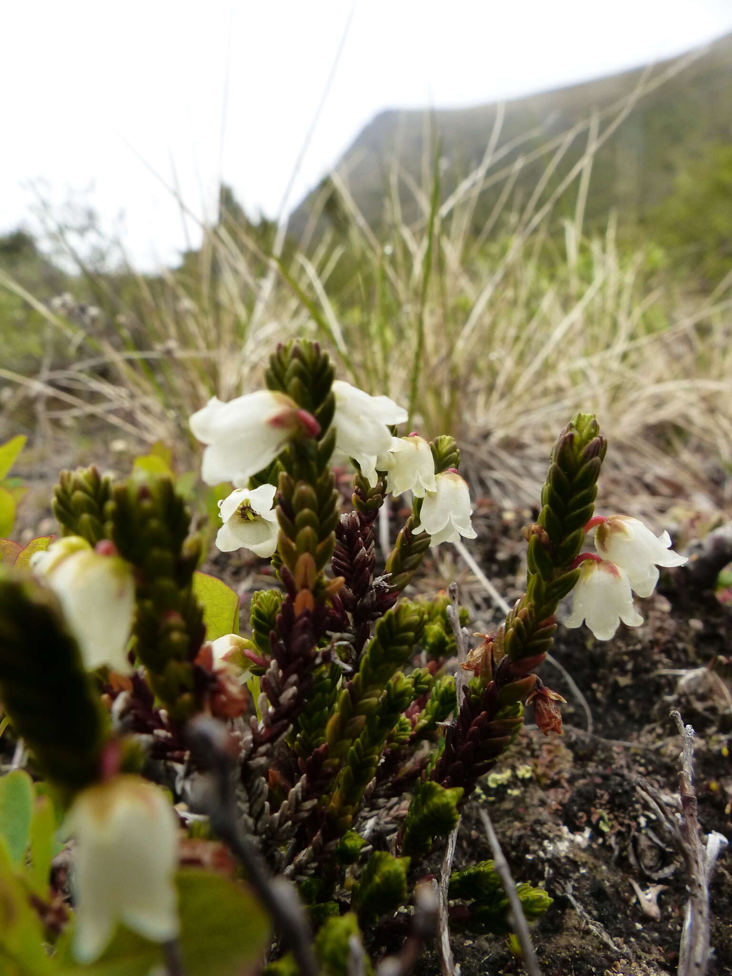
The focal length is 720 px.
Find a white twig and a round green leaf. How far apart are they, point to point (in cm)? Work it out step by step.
White twig: at (482, 578), depth ≈ 9.0 cm
Round green leaf: at (217, 605), depth ≈ 5.4 cm
Difference in the image plane ≈ 2.6 cm
Depth difference = 9.0 − 5.4 = 3.6 cm
Straight-line distance = √(difference in the image plane² + depth difference²) = √(2.6² + 3.6²) = 4.4 cm
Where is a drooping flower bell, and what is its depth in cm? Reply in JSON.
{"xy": [123, 863], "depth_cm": 2.6}
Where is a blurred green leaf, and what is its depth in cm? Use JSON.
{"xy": [42, 845], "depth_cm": 3.4}
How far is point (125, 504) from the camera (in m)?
0.032
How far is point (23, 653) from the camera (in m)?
0.026
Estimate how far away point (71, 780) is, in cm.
2.8
